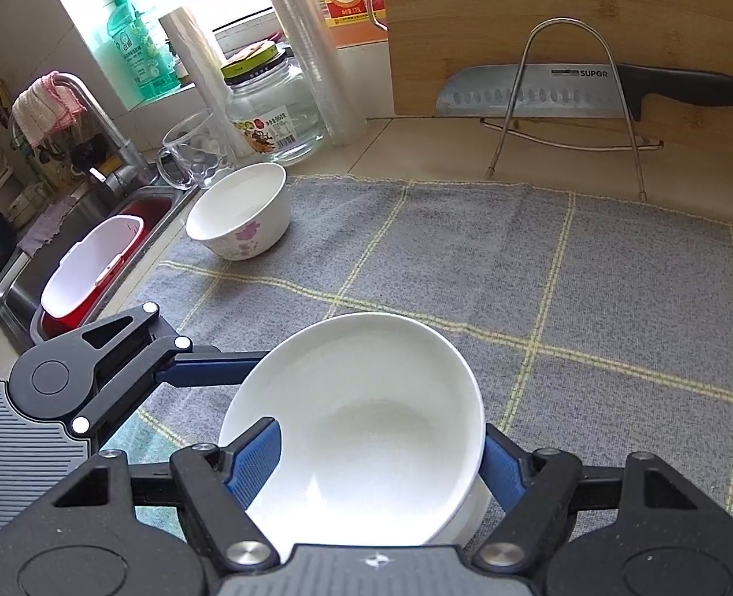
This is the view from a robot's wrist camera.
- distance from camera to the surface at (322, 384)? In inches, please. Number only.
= 6.5
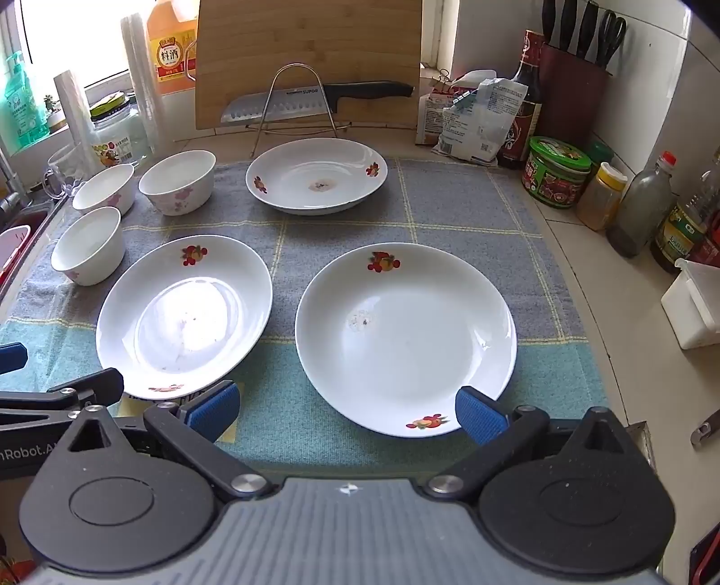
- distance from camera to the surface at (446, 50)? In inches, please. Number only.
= 17.3
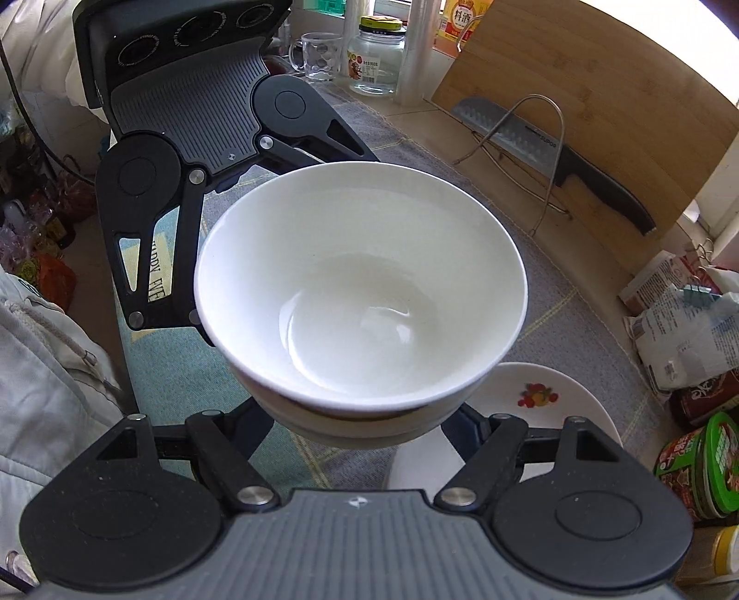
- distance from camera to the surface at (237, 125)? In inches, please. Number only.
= 5.4
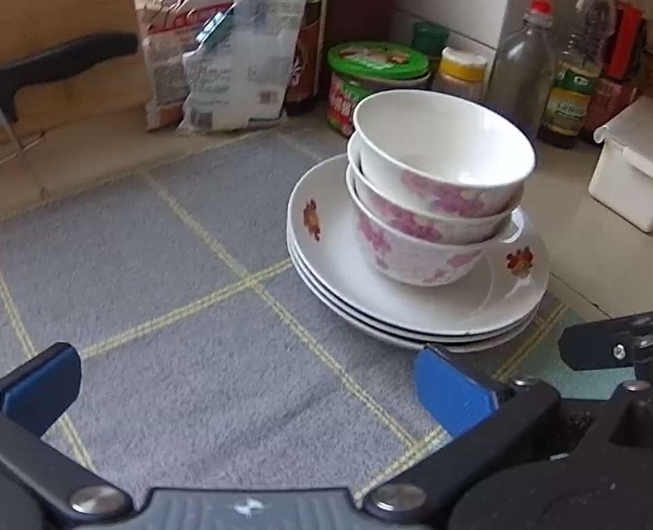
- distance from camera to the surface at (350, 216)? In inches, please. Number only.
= 14.2
